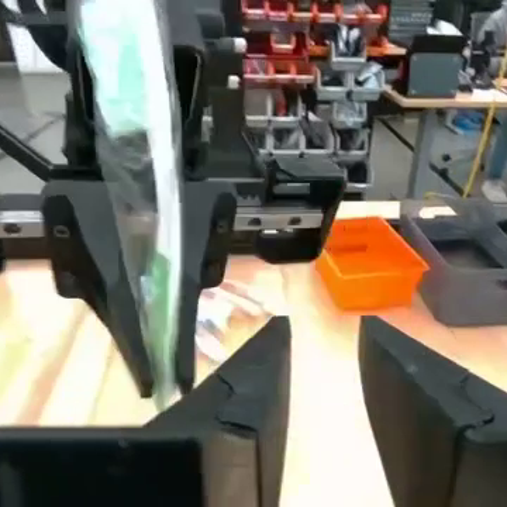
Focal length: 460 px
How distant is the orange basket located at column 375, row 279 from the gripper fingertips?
Around 16.9 in to the orange basket located at column 375, row 279.
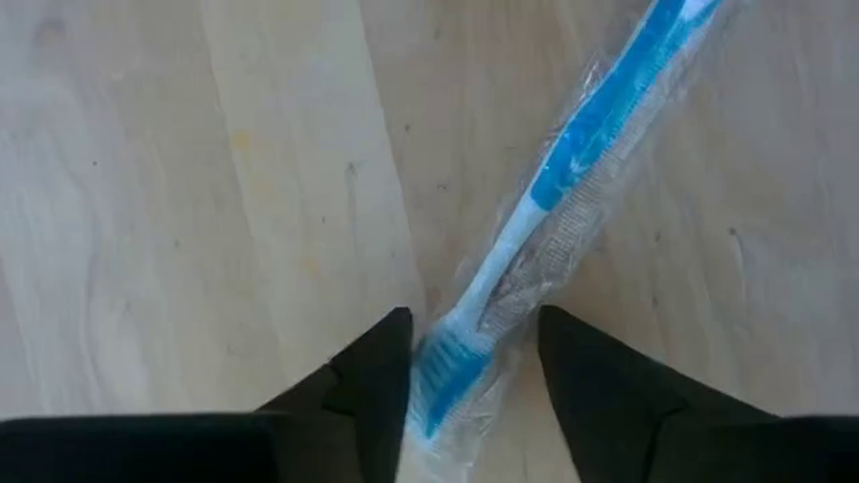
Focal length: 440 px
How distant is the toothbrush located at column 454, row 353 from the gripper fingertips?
Around 0.4 in to the toothbrush located at column 454, row 353.
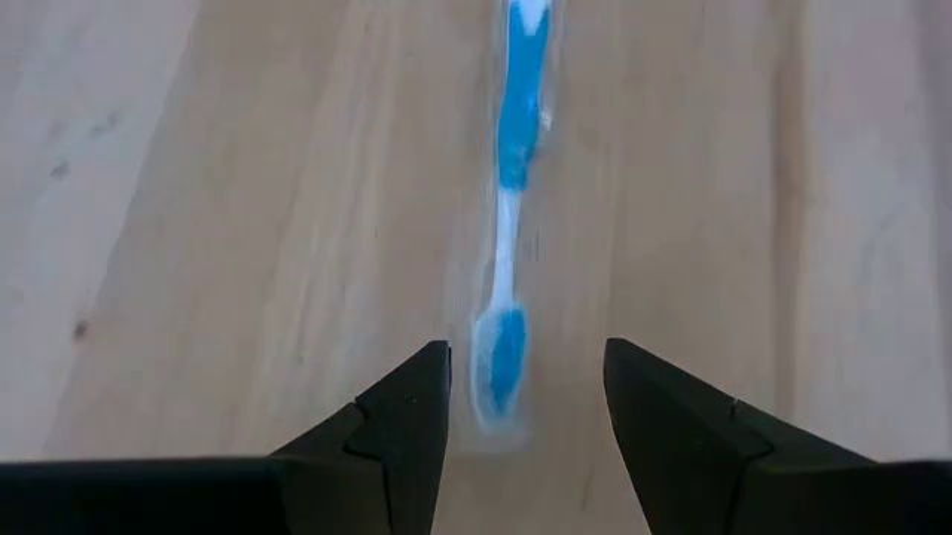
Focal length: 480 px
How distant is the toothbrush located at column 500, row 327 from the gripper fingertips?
Around 1.0 in to the toothbrush located at column 500, row 327.
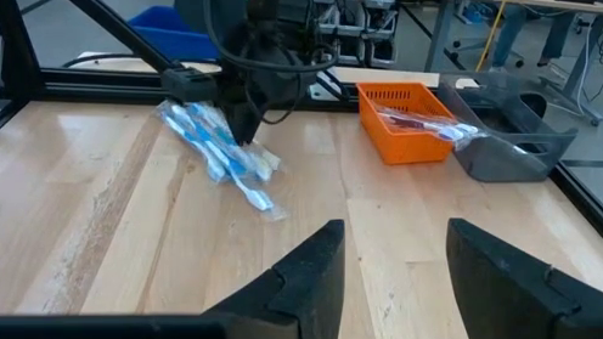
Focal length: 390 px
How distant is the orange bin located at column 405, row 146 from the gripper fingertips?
Around 16.0 in to the orange bin located at column 405, row 146.
